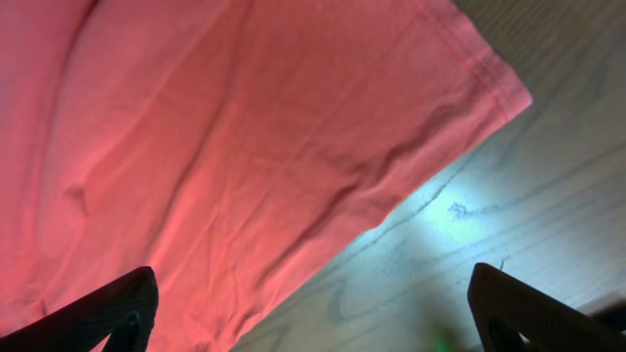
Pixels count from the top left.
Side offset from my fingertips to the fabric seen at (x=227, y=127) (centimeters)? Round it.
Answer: 7 centimeters left
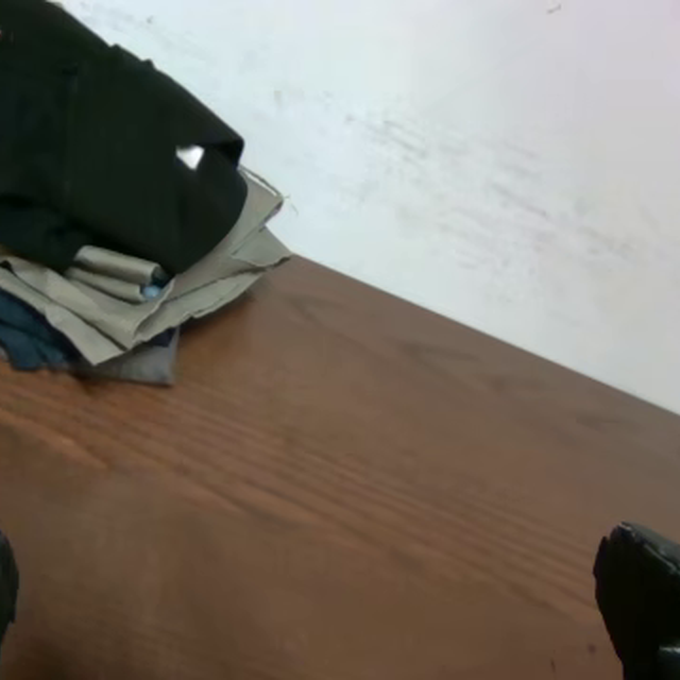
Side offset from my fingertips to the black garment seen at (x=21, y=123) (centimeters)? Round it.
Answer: 15 centimeters left
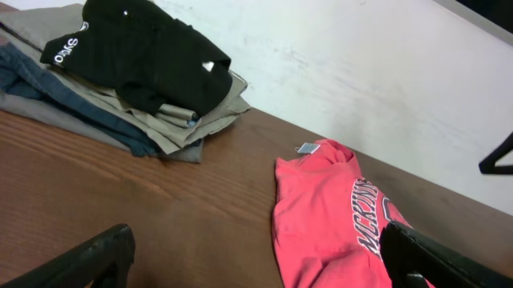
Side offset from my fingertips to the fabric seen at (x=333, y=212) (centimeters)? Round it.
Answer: 11 centimeters right
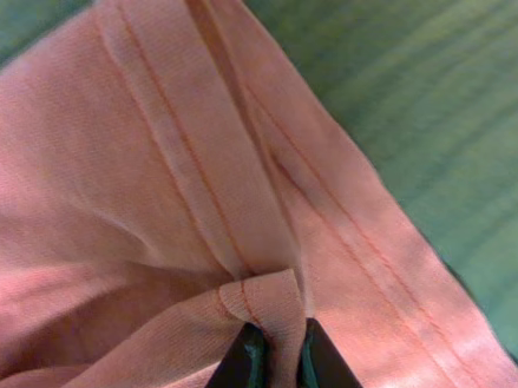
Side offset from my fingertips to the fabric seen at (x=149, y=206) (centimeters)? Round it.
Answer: 3 centimeters left
